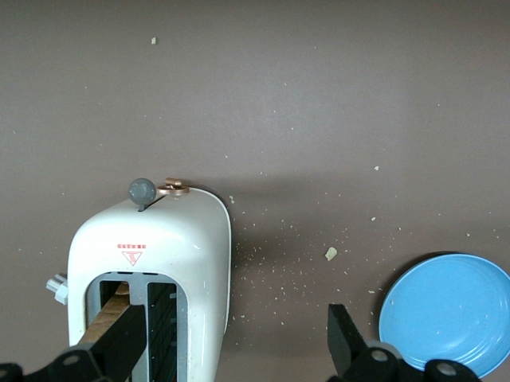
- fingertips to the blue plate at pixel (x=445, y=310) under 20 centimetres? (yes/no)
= No.
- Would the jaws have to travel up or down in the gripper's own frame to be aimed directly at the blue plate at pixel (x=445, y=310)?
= Down.
